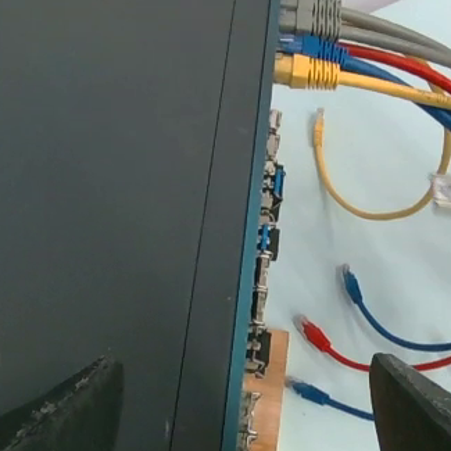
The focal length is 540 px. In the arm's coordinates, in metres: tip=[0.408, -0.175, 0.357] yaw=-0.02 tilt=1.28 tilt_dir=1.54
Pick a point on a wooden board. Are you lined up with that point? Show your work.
Wooden board: at (267, 418)
Where the gripper would land if lowered straight down: (244, 390)
Offset right in the picture: about 0.022 m
Offset up in the picture: about 0.044 m, ignoring height (the point only appears below the landing spot because of the viewpoint)
Picture right, in the arm's axes = (cos(yaw), sin(yaw)) = (cos(-0.02), sin(-0.02)) = (1.000, -0.020)
Picture up, in the arm's axes = (-sin(yaw), cos(yaw)) = (0.020, 1.000)
Move = offset right * picture right + offset up * picture up = 0.022 * (1.000, -0.020) + 0.044 * (0.020, 1.000) = (0.023, 0.044) m
Target = tip + move = (0.408, -0.175) + (0.023, 0.044) = (0.431, -0.131) m
Length of the move = sqrt(0.023^2 + 0.044^2) = 0.050 m
Lined up (within 0.02 m)? 0.050 >= 0.02, so no
